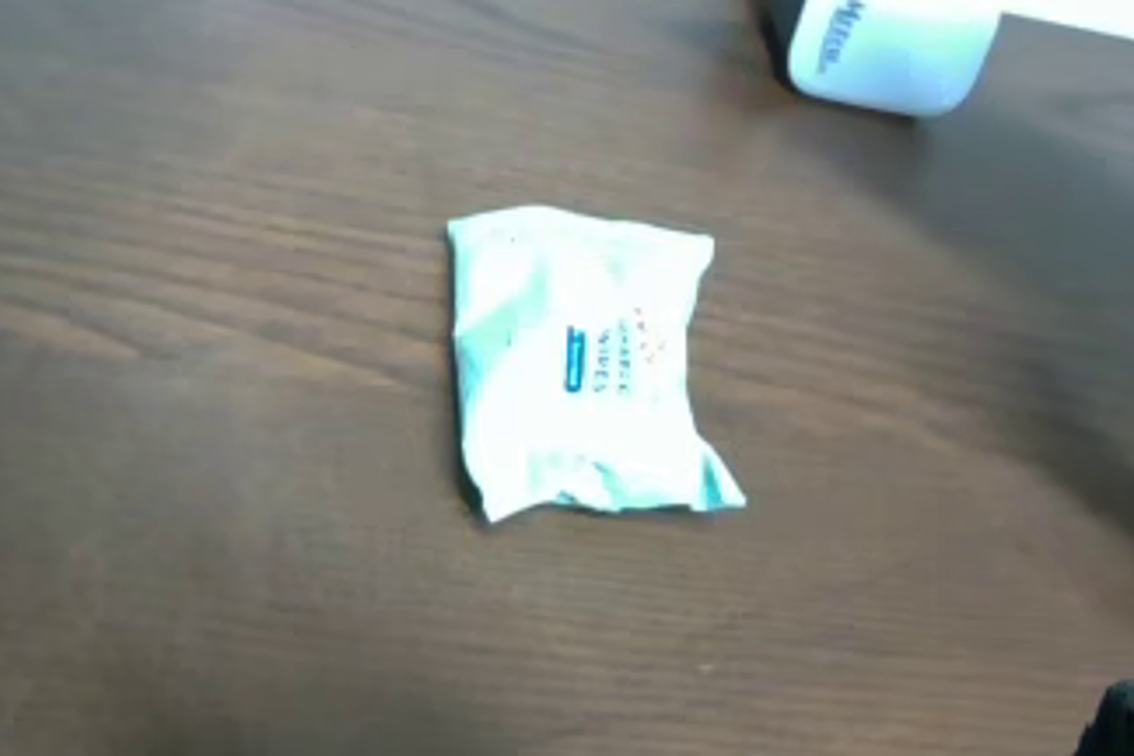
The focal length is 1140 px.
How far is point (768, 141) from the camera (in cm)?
46.9
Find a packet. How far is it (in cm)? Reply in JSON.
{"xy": [575, 285], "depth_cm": 31.8}
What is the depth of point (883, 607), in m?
0.306
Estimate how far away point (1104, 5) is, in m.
0.626
